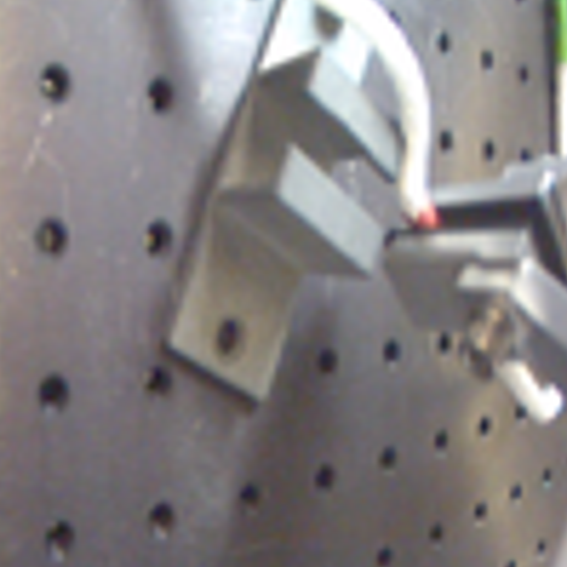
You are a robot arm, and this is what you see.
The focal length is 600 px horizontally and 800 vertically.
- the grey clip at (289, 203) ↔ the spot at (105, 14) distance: 5 cm.
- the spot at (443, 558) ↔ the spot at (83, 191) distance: 15 cm.
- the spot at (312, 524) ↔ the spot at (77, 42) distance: 11 cm.
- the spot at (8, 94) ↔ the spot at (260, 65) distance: 6 cm.
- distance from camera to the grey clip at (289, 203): 12 cm.
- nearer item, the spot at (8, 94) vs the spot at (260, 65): The spot at (8, 94).
